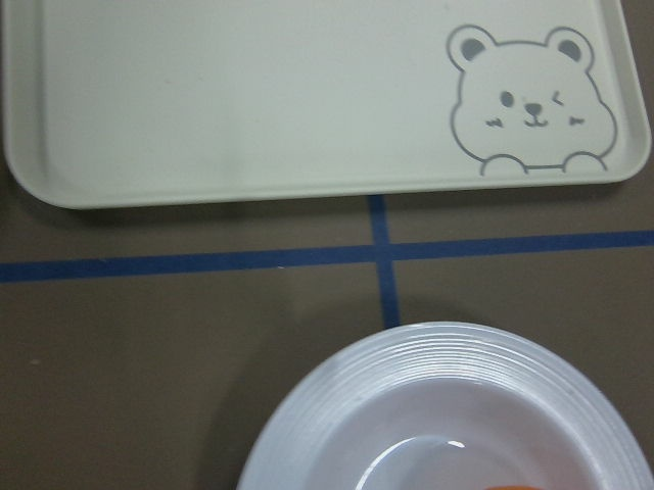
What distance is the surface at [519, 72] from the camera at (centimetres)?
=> 31.1 centimetres.
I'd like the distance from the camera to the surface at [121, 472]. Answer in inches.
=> 9.7 inches.
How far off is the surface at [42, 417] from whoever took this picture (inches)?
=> 9.6 inches.
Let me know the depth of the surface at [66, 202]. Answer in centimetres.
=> 25.9 centimetres.
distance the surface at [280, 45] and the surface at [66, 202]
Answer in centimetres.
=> 15.5 centimetres.
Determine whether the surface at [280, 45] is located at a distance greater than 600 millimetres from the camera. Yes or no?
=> No.
